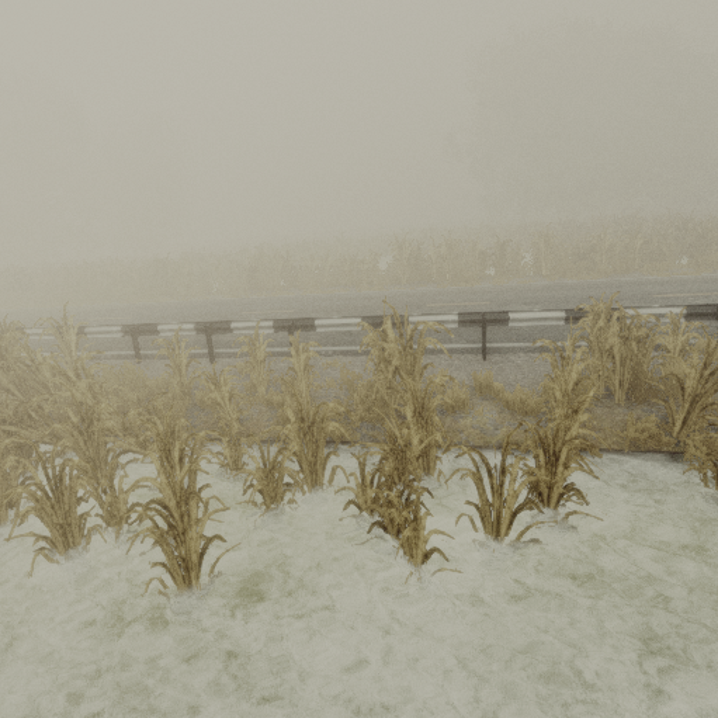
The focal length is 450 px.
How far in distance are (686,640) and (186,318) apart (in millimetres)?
13571

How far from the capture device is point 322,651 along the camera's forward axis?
14.4ft

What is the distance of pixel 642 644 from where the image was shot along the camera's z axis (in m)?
4.33

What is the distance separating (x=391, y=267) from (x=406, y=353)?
1459cm

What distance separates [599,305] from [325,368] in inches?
200

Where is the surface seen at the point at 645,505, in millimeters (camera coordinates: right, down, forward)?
(3452, 1742, 5827)

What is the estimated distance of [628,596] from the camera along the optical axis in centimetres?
481

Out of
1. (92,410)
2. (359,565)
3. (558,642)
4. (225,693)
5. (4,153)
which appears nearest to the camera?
(225,693)

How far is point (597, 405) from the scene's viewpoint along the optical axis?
7045mm

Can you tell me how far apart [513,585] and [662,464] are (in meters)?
2.68

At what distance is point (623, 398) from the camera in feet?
22.9

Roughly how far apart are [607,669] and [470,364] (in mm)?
5563

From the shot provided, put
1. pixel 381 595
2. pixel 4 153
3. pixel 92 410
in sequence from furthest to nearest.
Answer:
1. pixel 4 153
2. pixel 92 410
3. pixel 381 595

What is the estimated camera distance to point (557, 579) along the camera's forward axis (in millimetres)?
5042

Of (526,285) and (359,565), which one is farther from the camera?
(526,285)

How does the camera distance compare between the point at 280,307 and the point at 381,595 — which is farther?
the point at 280,307

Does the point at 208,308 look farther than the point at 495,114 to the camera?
No

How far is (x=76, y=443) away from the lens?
19.4 ft

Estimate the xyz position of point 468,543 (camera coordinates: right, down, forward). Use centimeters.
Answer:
(128, 216, 561)

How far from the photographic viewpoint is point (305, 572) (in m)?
5.29
